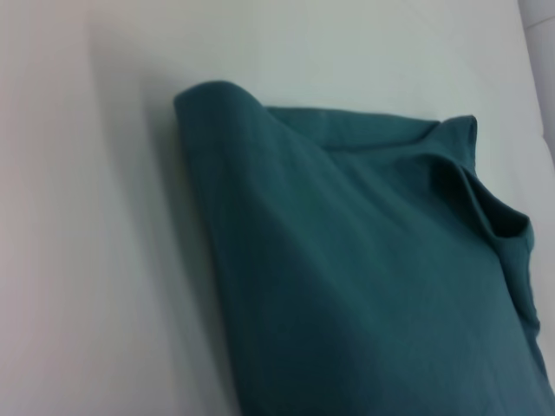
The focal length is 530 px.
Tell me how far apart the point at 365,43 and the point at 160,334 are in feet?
0.82

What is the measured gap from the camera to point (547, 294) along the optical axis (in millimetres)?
549

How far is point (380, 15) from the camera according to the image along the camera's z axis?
37.7 centimetres

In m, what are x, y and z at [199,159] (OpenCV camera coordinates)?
(-0.028, -0.020, 0.200)

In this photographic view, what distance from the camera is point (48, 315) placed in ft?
0.48

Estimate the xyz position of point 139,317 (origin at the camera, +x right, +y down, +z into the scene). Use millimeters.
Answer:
(-42, 33, 166)

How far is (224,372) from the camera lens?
188mm

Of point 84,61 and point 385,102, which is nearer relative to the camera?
point 84,61

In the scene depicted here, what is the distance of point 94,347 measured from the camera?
15.3 centimetres

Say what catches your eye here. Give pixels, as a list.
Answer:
- blue shirt [364, 278]

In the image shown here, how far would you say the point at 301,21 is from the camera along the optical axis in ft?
0.95

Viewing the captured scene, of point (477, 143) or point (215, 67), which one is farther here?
point (477, 143)

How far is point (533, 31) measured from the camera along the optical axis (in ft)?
2.59

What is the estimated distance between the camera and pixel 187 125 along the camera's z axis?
0.20 m

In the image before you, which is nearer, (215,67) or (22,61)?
(22,61)

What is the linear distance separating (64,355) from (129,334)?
21mm

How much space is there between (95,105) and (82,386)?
0.09 meters

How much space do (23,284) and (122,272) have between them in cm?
3.1
